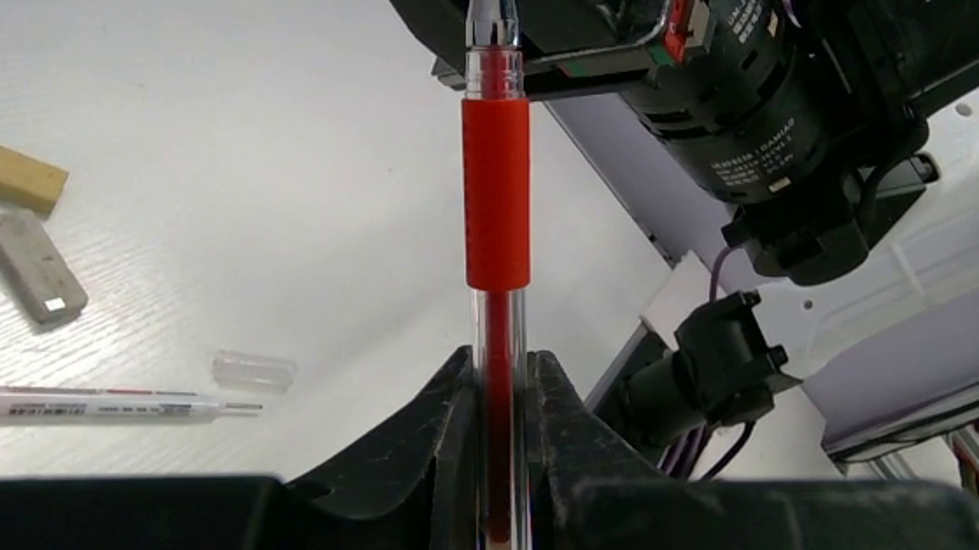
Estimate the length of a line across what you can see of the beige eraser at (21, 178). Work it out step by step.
Physical size ≈ 2.3 cm
Edge pixels: (13, 202), (29, 158)
Apparent size = √((29 − 13)² + (202 − 158)²) = 47 px
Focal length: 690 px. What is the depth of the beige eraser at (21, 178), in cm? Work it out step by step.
Distance = focal length × physical size ÷ apparent size = 690 × 2.3 ÷ 47 = 33.8 cm
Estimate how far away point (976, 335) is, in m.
0.72
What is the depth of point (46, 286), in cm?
31.1
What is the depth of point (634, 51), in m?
0.14
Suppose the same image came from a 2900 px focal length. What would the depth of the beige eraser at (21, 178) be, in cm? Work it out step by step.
Distance = focal length × physical size ÷ apparent size = 2900 × 2.3 ÷ 47 = 141.9 cm
